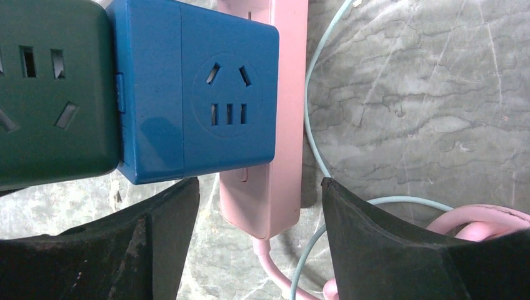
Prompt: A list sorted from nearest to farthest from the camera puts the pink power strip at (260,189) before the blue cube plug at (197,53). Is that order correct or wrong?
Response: wrong

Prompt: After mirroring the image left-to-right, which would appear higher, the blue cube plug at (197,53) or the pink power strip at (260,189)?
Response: the blue cube plug

